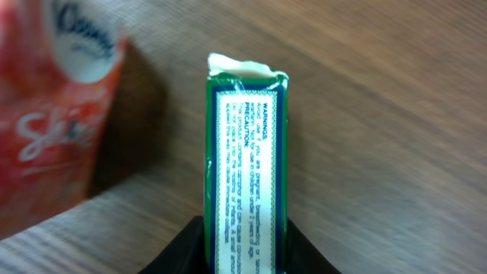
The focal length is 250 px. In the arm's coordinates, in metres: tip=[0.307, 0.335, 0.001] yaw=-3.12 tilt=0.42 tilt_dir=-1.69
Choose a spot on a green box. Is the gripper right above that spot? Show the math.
Green box: at (245, 152)
Going straight down, the gripper lands at: (240, 226)
Gap right in the picture ≈ 0.000 m
Gap up in the picture ≈ 0.031 m
Picture right, in the arm's axes = (cos(yaw), sin(yaw)) = (cos(-3.12), sin(-3.12)) = (-1.000, -0.022)
Picture up, in the arm's axes = (-sin(yaw), cos(yaw)) = (0.022, -1.000)
Move = gap right × picture right + gap up × picture up = 0.000 × (-1.000, -0.022) + 0.031 × (0.022, -1.000) = (0.001, -0.031) m
Target = tip + move = (0.307, 0.335) + (0.001, -0.031) = (0.308, 0.304) m
Distance to move = √(0.001² + (-0.031)²) = 0.031 m
Lined up (within 0.02 m)? 0.031 ≥ 0.02, so no
